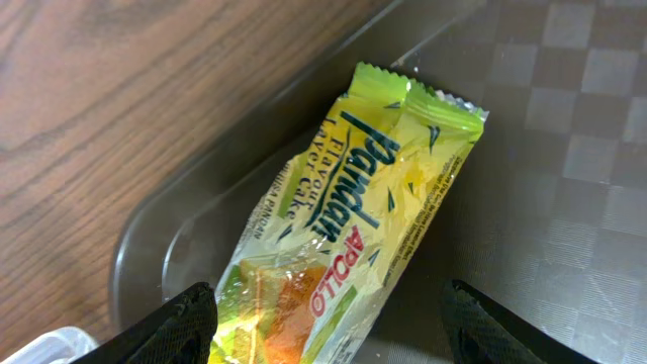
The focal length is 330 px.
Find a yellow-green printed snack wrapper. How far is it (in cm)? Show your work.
Position in the image: (345, 211)
Edge pixels: (267, 191), (404, 269)
Size in pixels = √((404 - 267)² + (269 - 191)²) = 158 px
Real size ≈ 5.4 cm
Depth = focal length × real size / size in pixels = 330 × 5.4 / 158 = 11.3 cm
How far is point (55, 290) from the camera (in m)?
0.168
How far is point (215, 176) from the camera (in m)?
0.135
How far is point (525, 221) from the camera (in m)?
0.102
